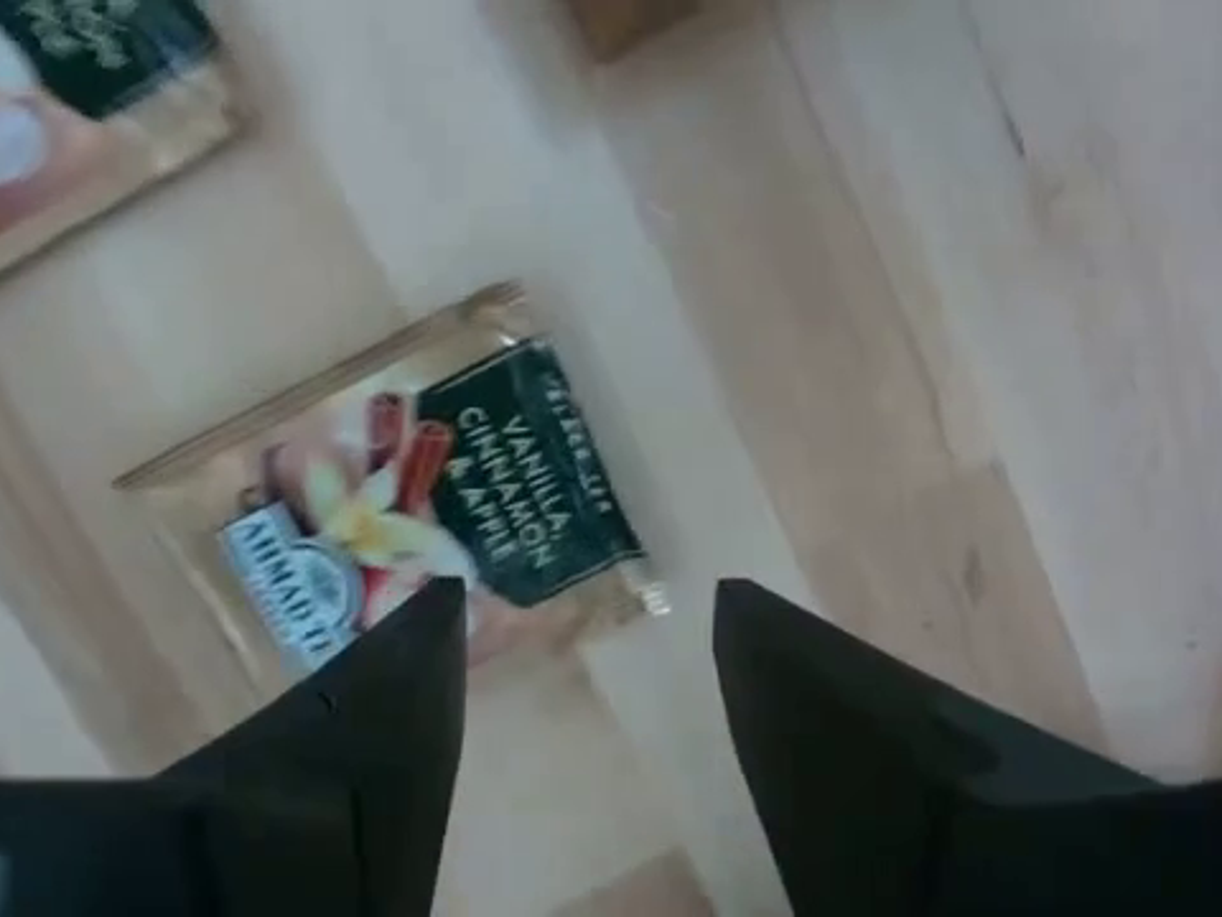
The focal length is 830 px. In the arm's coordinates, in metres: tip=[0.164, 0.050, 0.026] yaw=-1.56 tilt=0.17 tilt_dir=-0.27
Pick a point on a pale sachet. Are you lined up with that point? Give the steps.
Pale sachet: pixel (413, 505)
Spot straight below the gripper: (563, 529)
Error right in the picture ≈ -0.025 m
Error up in the picture ≈ 0.004 m
Picture right, in the arm's axes = (cos(yaw), sin(yaw)) = (cos(-1.56), sin(-1.56)) = (0.011, -1.000)
Picture up, in the arm's axes = (-sin(yaw), cos(yaw)) = (1.000, 0.011)
Move = error right × picture right + error up × picture up = -0.025 × (0.011, -1.000) + 0.004 × (1.000, 0.011) = (0.004, 0.025) m
Target = tip + move = (0.164, 0.050) + (0.004, 0.025) = (0.168, 0.075) m
Length of the move = √(0.004² + 0.025²) = 0.025 m
Lined up (within 0.02 m)? 0.025 ≥ 0.02, so no
